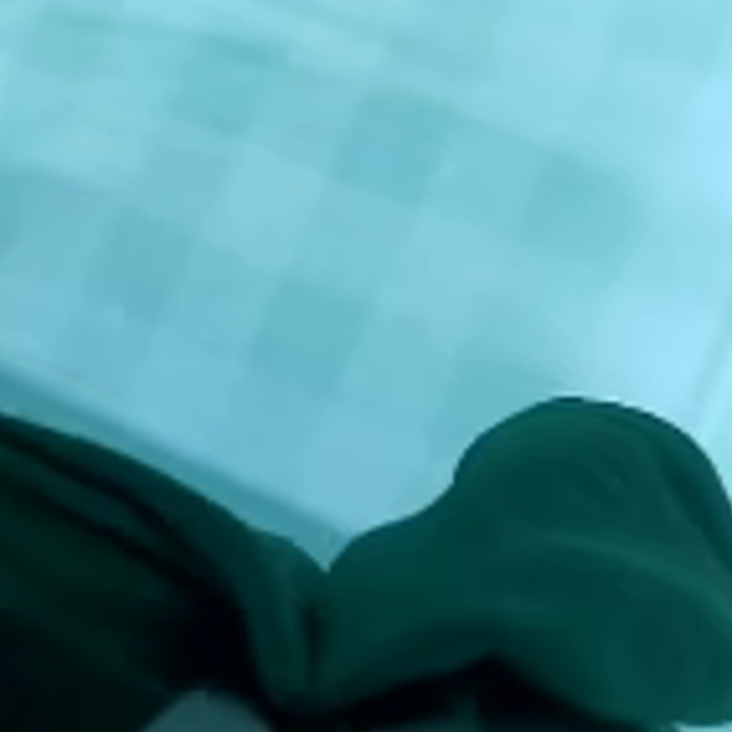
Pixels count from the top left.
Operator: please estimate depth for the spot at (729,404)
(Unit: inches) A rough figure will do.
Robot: 17 inches.
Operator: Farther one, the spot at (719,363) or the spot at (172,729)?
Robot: The spot at (719,363).
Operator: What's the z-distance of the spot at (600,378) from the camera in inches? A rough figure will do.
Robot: 17 inches.
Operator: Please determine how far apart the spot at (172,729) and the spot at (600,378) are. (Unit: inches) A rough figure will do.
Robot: 12 inches.
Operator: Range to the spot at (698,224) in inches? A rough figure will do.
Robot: 17 inches.
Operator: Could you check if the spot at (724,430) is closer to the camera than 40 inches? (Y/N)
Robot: Y.
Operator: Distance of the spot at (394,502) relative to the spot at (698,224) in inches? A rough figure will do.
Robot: 6 inches.
